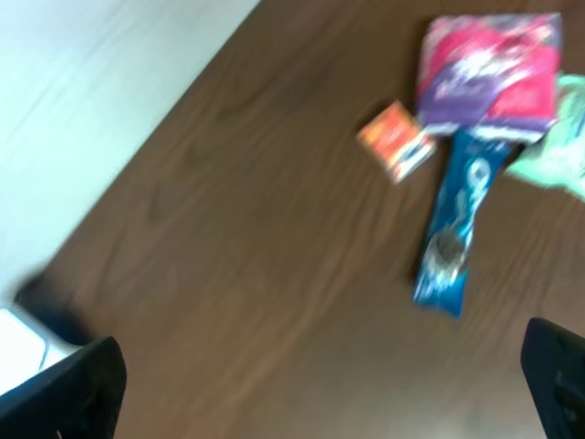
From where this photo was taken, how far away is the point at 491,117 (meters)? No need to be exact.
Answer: Roughly 0.39 meters
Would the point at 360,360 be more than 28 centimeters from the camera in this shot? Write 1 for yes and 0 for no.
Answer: 1
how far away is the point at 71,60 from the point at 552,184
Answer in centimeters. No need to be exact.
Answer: Roughly 53 centimeters
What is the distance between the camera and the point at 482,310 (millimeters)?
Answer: Roughly 410 millimeters
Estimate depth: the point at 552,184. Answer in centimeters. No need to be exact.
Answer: Roughly 41 centimeters
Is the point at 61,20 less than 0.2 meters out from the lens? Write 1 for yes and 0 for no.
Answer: 0
